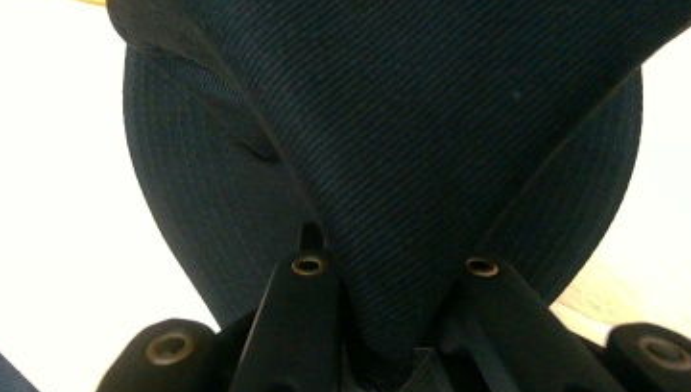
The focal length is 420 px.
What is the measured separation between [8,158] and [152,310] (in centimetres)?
11.8

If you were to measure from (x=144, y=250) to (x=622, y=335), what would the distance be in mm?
224

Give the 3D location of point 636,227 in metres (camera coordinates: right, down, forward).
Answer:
(0.150, 0.016, 0.222)

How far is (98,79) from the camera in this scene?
0.223 metres

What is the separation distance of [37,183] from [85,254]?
0.048 meters

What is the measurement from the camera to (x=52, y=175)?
225 millimetres

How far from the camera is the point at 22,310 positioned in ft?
0.752

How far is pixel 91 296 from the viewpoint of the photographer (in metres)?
0.228

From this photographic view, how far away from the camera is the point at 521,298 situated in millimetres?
71

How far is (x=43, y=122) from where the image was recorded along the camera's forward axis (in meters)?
0.224

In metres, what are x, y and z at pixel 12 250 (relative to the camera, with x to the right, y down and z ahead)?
(-0.189, 0.031, 0.228)

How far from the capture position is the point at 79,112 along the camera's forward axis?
0.223m

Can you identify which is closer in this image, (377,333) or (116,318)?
(377,333)

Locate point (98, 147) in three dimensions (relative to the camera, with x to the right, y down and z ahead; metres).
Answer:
(-0.137, -0.027, 0.224)

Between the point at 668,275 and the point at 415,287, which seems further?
the point at 668,275

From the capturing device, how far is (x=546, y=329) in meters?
0.063

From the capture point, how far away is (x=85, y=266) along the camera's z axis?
0.747 ft

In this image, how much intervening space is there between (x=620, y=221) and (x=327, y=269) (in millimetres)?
205

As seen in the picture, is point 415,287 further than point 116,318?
No

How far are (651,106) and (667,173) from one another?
35mm

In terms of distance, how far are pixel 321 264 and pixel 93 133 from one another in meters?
0.203
